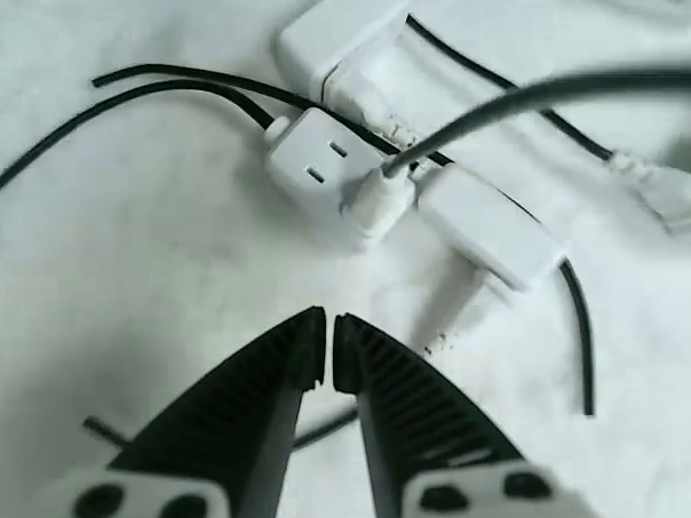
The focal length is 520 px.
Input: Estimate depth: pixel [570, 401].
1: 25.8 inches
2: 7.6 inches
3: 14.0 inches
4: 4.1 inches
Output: 2: 7.6 inches
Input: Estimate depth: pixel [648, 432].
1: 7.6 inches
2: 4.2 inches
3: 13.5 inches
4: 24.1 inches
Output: 1: 7.6 inches
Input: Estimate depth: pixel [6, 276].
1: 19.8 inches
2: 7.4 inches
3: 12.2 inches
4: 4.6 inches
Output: 2: 7.4 inches
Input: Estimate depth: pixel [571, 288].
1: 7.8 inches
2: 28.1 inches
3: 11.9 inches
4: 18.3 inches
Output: 1: 7.8 inches
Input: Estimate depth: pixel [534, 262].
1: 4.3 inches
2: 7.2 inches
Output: 2: 7.2 inches
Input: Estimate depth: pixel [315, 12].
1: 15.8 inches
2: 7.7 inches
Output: 2: 7.7 inches
